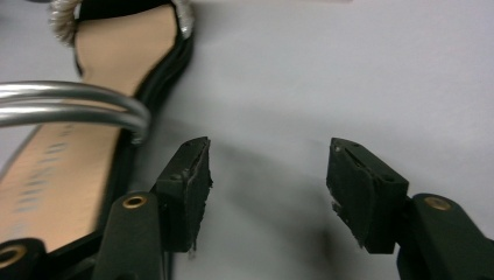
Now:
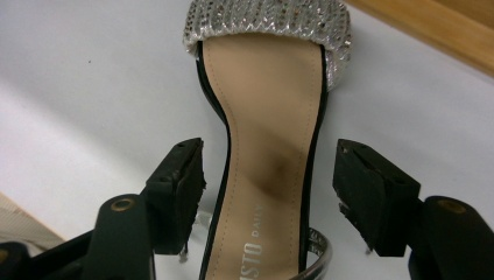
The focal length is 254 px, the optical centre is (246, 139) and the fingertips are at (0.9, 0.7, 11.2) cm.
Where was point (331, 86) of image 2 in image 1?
[187, 32]
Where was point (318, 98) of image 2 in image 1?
[171, 39]
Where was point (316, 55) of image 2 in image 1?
[168, 13]
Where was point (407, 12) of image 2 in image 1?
out of view
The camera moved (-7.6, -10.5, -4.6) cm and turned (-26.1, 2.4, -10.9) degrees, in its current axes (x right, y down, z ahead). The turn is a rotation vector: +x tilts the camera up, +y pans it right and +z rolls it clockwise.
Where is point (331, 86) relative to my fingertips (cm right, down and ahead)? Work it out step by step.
Same point in image 1: (187, 32)
Lens distortion: small
Without the rotation = (187, 32) rotated by (26.1, -2.4, 10.9) degrees = (193, -172)
Shift in y = -172 − 86 = -258 px
Pixels from centre = -172 − 139 = -311 px
Depth = (focal length × move down − pixels from centre × move ahead) / shift = (254 × (-10.5) − (-311) × (-4.6)) / (-258) = (-2667 − 1430.6) / (-258) = -4097.6 / (-258) = 15.9 cm
Right of the camera = (x − centre x) × depth / focal length = (331 − 246) × 15.9 / 254 = 5.3 cm
Down from the camera = (y − centre y) × depth / focal length = (86 − 139) × 15.9 / 254 = -3.3 cm
From the fingertips = (right, down, depth) − fingertips = (5.3, -3.3, 15.9) − (0.9, 0.7, 11.2) = (4.4, -4.0, 4.7) cm
Between the fingers? no
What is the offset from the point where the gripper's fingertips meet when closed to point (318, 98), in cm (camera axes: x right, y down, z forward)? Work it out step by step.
Same point in image 1: (171, 39)
Lens distortion: small
Without the rotation = (171, 39) rotated by (26.1, -2.4, 10.9) degrees = (169, -164)
Shift in y = -164 − 98 = -262 px
Pixels from centre = -164 − 139 = -303 px
Depth = (focal length × move down − pixels from centre × move ahead) / shift = (254 × (-10.5) − (-303) × (-4.6)) / (-262) = (-2667 − 1393.8) / (-262) = -4060.8 / (-262) = 15.5 cm
Right of the camera = (x − centre x) × depth / focal length = (318 − 246) × 15.5 / 254 = 4.4 cm
Down from the camera = (y − centre y) × depth / focal length = (98 − 139) × 15.5 / 254 = -2.5 cm
From the fingertips = (right, down, depth) − fingertips = (4.4, -2.5, 15.5) − (0.9, 0.7, 11.2) = (3.5, -3.2, 4.3) cm
Between the fingers? no
